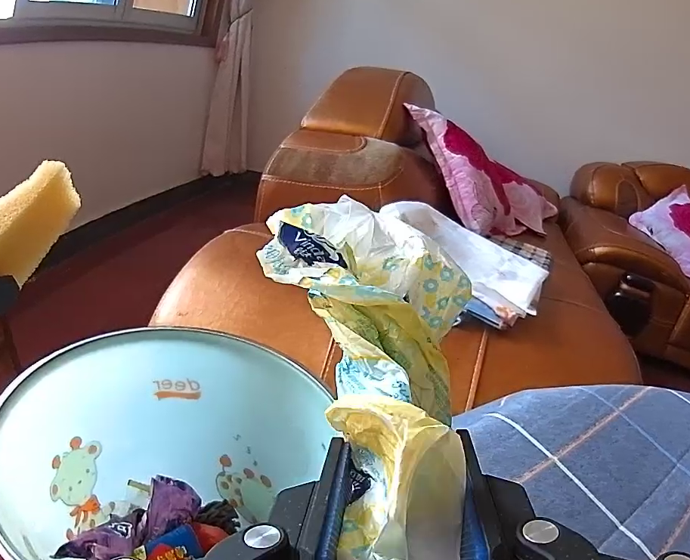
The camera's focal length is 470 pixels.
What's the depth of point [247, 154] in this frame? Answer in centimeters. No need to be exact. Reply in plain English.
Point [247, 154] is at a depth of 266 centimeters.
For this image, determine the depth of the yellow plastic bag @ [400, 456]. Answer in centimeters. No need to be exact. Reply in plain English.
The distance between the lens and the yellow plastic bag @ [400, 456] is 9 centimeters.
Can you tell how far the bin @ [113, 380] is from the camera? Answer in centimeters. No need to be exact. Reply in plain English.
The bin @ [113, 380] appears at a camera distance of 30 centimeters.
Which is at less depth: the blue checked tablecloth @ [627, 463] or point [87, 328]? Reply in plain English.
From the camera's viewpoint, the closer of the blue checked tablecloth @ [627, 463] and point [87, 328] is the blue checked tablecloth @ [627, 463].
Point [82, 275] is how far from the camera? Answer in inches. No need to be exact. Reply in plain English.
Along the camera's viewing axis, point [82, 275] is 62 inches out.
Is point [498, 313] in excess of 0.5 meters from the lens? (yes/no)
Yes.
